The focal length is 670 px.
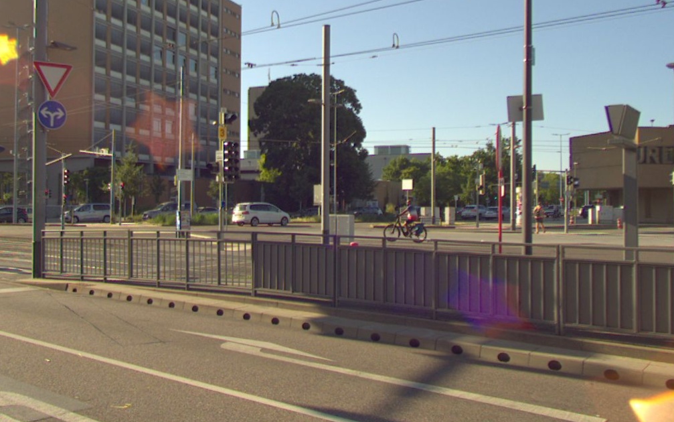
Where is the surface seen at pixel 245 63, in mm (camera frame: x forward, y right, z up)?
(18753, -2603, 4078)

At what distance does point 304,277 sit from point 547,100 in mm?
3802

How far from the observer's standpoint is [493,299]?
26.3ft

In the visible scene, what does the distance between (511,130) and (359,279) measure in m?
33.1

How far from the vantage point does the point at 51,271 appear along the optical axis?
49.1 feet

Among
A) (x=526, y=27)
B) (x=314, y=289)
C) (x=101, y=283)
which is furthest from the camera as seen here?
(x=101, y=283)

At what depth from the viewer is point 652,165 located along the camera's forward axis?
56.6m

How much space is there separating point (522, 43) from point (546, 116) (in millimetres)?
873

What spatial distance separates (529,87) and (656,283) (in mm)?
2394

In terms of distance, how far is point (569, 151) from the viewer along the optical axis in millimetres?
65077

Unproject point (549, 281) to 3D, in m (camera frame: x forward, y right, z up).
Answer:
(7.73, 2.26, -0.74)

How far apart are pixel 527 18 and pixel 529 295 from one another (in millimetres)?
3041

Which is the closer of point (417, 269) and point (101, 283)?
point (417, 269)

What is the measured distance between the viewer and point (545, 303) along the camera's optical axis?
7.75 m

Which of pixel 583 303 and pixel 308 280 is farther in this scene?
pixel 308 280

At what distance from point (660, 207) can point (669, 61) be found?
4756 cm

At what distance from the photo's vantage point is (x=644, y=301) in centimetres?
722

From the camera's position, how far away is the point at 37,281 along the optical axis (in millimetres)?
12328

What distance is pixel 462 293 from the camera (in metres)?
8.23

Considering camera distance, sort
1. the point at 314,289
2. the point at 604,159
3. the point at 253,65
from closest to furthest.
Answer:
the point at 314,289 → the point at 253,65 → the point at 604,159

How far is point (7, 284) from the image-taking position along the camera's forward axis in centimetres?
1204

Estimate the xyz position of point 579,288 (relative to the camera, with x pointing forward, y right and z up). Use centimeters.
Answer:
(753, 250, -78)

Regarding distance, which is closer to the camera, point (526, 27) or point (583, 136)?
point (526, 27)
